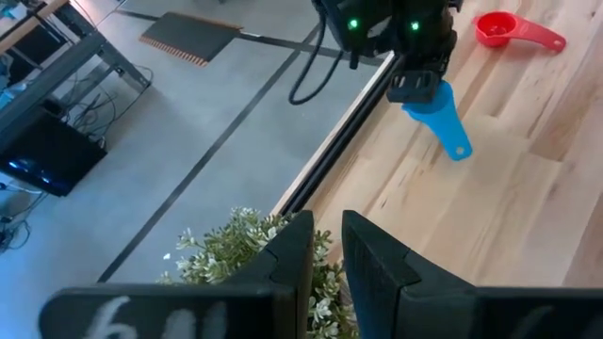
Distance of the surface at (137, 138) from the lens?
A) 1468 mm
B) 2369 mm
B
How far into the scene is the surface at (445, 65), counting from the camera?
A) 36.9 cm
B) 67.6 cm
A
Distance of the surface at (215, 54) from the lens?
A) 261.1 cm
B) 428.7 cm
A
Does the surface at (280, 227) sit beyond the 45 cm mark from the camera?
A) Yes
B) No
B
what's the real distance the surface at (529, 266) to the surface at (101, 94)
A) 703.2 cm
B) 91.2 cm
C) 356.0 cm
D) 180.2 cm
C
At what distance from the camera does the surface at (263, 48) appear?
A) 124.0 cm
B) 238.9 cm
B
